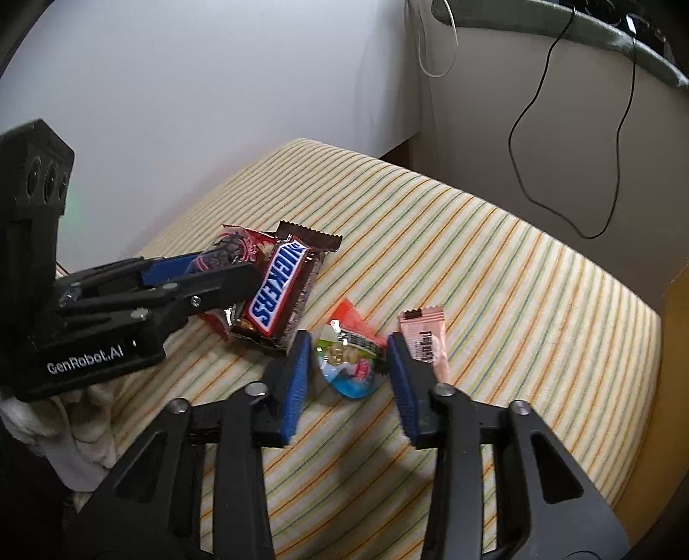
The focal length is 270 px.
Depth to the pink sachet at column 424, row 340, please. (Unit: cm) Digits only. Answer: 11.6
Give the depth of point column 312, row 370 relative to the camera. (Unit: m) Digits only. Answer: 0.120
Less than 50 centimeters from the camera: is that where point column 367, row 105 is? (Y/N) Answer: Y
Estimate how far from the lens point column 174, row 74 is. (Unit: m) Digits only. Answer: 0.161
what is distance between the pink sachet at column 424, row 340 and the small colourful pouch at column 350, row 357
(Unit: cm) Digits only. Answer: 3.6
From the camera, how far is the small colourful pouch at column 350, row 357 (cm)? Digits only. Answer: 10.6
